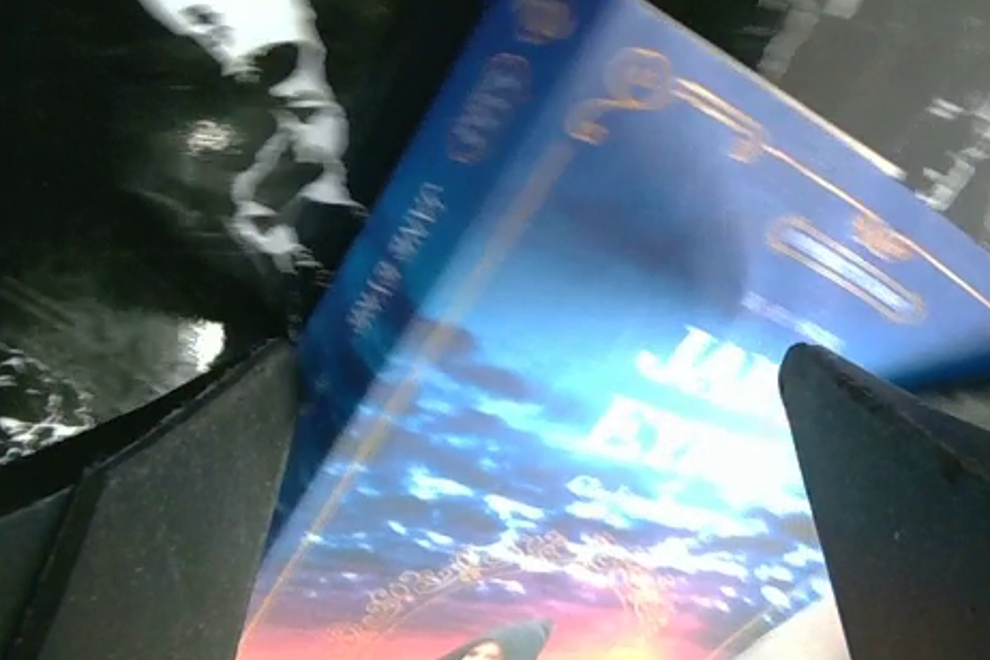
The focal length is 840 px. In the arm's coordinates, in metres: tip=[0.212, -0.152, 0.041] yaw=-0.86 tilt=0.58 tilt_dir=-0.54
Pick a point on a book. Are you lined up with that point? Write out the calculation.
Book: pixel (551, 521)
Going straight down, the gripper lands at: (541, 353)
Offset right in the image ≈ 0.000 m
Offset up in the image ≈ -0.050 m
Image right, in the arm's axes = (cos(yaw), sin(yaw)) = (cos(-0.86), sin(-0.86)) = (0.652, -0.758)
Image up, in the arm's axes = (-sin(yaw), cos(yaw)) = (0.758, 0.652)
Move = offset right * image right + offset up * image up = 0.000 * (0.652, -0.758) + (-0.050) * (0.758, 0.652) = (-0.038, -0.033) m
Target = tip + move = (0.212, -0.152) + (-0.038, -0.033) = (0.174, -0.185) m
Length of the move = sqrt((-0.038)^2 + (-0.033)^2) = 0.050 m
Lined up (within 0.02 m)? 0.050 >= 0.02, so no
